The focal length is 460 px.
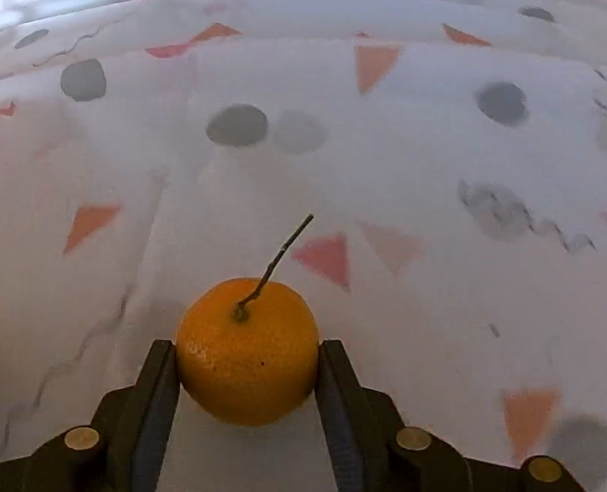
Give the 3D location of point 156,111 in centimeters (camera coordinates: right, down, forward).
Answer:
(-7.5, -7.0, 21.9)

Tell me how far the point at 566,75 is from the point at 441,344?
0.549 ft

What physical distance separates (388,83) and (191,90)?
0.10 m

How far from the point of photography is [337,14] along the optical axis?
0.27 m

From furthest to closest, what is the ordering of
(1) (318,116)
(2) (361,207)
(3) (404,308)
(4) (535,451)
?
(1) (318,116)
(2) (361,207)
(3) (404,308)
(4) (535,451)

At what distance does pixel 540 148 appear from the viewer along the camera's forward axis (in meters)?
0.20

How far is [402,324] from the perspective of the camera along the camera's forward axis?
0.505 feet

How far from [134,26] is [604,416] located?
13.56 inches

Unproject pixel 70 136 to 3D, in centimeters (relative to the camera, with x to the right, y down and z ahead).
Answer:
(-12.2, -5.8, 21.3)

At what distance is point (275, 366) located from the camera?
102mm

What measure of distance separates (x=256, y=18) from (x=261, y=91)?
0.09 metres

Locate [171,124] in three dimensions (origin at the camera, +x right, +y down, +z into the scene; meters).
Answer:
(-0.065, -0.061, 0.214)

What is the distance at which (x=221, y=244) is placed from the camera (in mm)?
174

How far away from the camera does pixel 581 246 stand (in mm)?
171

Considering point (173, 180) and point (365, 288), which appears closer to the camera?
point (365, 288)

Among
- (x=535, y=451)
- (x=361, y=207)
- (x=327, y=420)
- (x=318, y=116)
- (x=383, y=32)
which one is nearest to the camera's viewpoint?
(x=327, y=420)

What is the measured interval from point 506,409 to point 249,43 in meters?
0.20

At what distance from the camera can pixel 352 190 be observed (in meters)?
0.19

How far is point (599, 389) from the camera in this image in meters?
0.14

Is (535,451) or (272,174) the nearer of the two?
(535,451)

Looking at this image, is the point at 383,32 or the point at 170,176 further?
the point at 383,32

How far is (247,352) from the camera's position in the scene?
0.334 feet

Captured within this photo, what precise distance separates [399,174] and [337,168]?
0.090 ft
